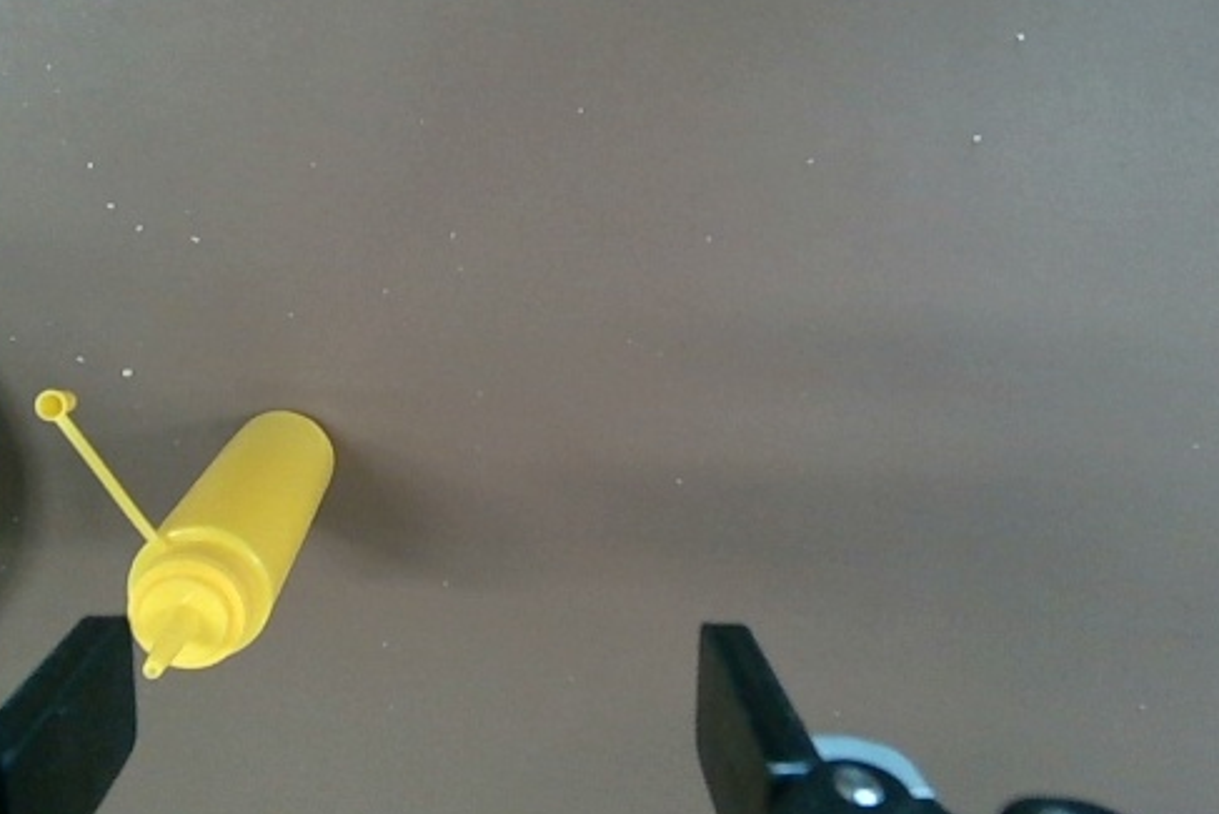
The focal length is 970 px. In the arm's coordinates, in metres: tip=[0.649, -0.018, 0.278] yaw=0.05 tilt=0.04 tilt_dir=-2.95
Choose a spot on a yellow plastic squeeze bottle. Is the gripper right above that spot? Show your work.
Yellow plastic squeeze bottle: pixel (209, 574)
Going straight down, the gripper lands at: (481, 350)
Error right in the picture ≈ -0.079 m
Error up in the picture ≈ -0.042 m
Picture right, in the arm's axes = (cos(yaw), sin(yaw)) = (cos(0.05), sin(0.05)) = (0.999, 0.050)
Picture up, in the arm's axes = (-sin(yaw), cos(yaw)) = (-0.050, 0.999)
Move = error right × picture right + error up × picture up = -0.079 × (0.999, 0.050) + (-0.042) × (-0.050, 0.999) = (-0.077, -0.046) m
Target = tip + move = (0.649, -0.018) + (-0.077, -0.046) = (0.572, -0.064) m
Distance to move = √((-0.077)² + (-0.046)²) = 0.090 m
Lined up (within 0.02 m)? 0.090 ≥ 0.02, so no
